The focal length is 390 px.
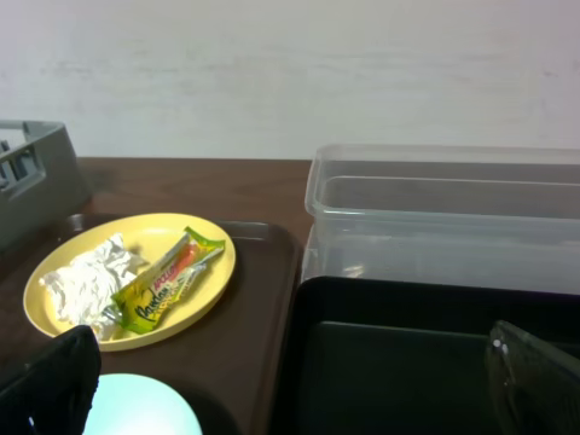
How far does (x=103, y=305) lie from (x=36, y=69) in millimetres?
468

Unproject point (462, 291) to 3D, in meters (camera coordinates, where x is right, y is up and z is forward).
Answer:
(0.130, -0.056, 0.298)

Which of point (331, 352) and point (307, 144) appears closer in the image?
point (331, 352)

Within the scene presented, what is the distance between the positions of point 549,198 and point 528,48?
0.244 meters

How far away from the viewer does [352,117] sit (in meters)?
0.577

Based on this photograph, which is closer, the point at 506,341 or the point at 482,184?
the point at 506,341

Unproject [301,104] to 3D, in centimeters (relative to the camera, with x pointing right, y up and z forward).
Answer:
(1.7, 16.6, 57.4)

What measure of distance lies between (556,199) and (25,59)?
28.43 inches

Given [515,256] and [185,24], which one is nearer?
[515,256]

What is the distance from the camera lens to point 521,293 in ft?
0.950

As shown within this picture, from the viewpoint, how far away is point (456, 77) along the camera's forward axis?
0.536 m

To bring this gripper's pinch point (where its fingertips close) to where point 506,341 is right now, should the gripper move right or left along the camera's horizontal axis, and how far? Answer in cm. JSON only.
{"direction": "right", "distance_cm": 4.9}

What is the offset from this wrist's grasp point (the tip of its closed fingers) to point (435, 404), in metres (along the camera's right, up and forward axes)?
(0.097, -0.088, 0.163)

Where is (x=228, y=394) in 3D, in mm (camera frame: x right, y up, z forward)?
(-42, -121, 268)

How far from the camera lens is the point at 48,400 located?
7.9 cm

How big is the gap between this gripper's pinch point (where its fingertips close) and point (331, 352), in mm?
215

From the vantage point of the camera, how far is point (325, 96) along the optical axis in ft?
1.853

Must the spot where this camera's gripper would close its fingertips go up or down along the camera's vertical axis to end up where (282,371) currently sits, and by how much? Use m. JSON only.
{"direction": "down", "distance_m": 0.068}

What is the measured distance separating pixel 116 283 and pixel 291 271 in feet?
0.506

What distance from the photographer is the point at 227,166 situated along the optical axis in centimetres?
60.3

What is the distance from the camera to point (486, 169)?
14.77 inches

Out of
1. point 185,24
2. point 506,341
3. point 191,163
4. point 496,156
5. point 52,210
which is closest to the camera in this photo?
point 506,341

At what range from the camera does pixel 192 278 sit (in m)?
0.347

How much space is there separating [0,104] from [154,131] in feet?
0.840

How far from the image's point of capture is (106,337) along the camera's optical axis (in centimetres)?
29.4

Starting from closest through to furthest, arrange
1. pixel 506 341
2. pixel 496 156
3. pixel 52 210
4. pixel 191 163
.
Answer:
pixel 506 341 → pixel 496 156 → pixel 52 210 → pixel 191 163

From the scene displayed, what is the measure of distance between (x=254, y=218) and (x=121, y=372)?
234mm
